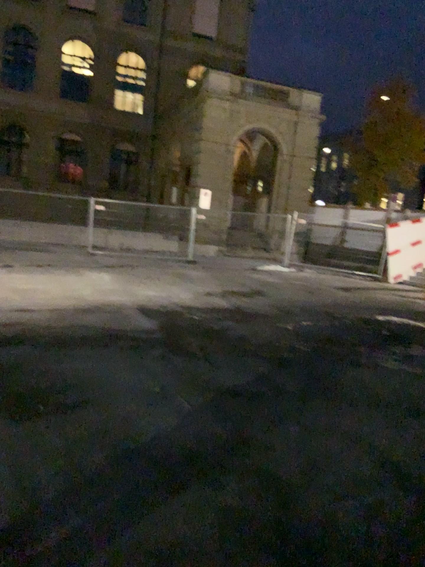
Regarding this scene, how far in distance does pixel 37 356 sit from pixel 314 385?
9.15 feet

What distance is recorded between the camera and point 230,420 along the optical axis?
3.68 meters

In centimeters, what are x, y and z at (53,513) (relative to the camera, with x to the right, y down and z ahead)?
(-80, 119, 238)

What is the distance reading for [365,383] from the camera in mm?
4805

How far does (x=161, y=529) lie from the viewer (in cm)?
233

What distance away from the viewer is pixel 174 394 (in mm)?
4129

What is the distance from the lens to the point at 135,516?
2412 mm

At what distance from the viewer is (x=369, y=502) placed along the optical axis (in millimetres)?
2686

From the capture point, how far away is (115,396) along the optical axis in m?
3.96

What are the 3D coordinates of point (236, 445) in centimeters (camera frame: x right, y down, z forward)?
(17, 116, 328)

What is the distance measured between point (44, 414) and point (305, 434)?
1.96 metres

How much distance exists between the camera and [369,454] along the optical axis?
10.8 feet

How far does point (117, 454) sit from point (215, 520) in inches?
34.2

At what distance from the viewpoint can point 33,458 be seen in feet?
9.57

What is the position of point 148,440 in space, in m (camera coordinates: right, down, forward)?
(-0.43, 1.12, 3.25)
